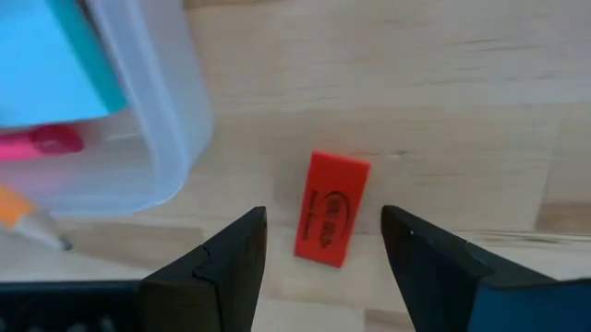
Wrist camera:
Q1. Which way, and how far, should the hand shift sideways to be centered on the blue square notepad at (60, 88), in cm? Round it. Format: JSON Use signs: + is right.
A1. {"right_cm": -8}

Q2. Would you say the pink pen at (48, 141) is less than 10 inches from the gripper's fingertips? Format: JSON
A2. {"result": true}

